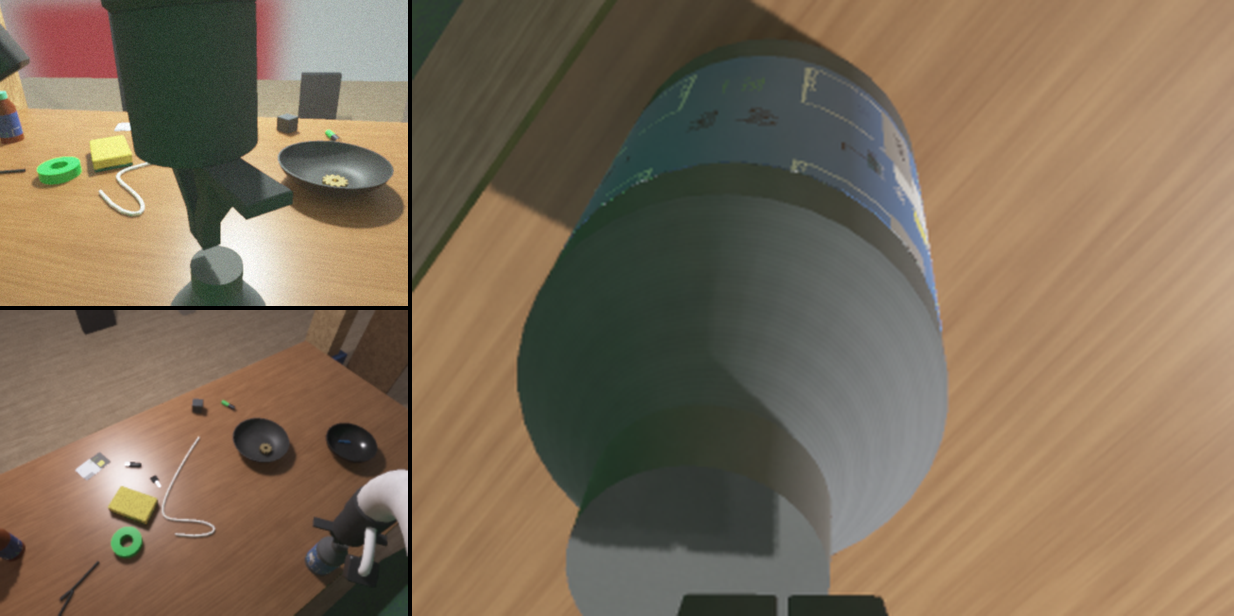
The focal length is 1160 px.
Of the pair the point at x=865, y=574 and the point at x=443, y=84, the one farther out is the point at x=443, y=84.
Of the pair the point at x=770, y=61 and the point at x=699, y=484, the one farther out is the point at x=770, y=61.
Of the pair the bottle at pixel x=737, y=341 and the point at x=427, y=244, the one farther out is the point at x=427, y=244.
